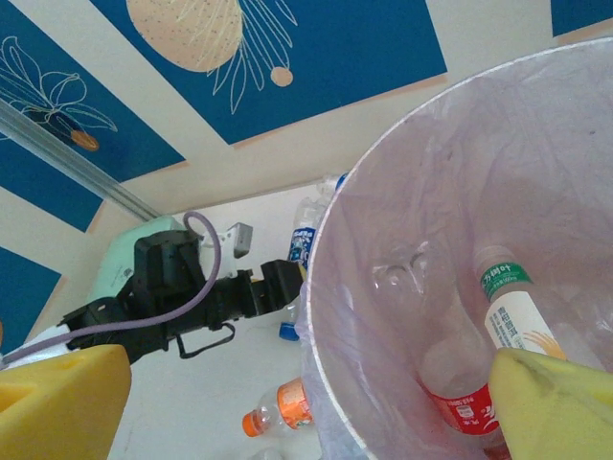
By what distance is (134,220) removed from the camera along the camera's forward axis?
3.270 feet

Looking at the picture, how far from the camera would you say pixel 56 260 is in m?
0.823

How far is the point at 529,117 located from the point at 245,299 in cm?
36.1

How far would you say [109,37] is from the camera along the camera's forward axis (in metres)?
0.576

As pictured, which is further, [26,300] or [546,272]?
[26,300]

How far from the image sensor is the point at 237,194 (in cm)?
87.8

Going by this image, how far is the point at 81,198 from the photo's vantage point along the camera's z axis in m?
0.887

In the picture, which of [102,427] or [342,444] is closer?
[102,427]

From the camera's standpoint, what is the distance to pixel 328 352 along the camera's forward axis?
20.8 cm

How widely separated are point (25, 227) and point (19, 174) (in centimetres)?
11.2

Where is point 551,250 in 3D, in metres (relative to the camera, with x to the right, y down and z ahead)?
(0.212, 0.018, 0.321)

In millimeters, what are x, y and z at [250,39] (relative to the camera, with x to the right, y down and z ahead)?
(-77, -272, 535)

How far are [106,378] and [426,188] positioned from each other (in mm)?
260

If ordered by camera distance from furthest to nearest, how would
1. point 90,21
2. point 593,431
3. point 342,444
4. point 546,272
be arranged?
1. point 90,21
2. point 546,272
3. point 342,444
4. point 593,431

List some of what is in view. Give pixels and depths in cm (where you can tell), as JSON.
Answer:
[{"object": "green-capped bottle", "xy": [508, 307]}, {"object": "bin", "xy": [450, 192], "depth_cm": 29.9}, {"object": "red-labelled bottle", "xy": [465, 407]}]

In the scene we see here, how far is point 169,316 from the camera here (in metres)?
0.399

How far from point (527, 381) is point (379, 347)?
0.621 ft

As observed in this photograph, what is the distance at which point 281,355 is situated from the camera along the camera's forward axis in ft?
1.876
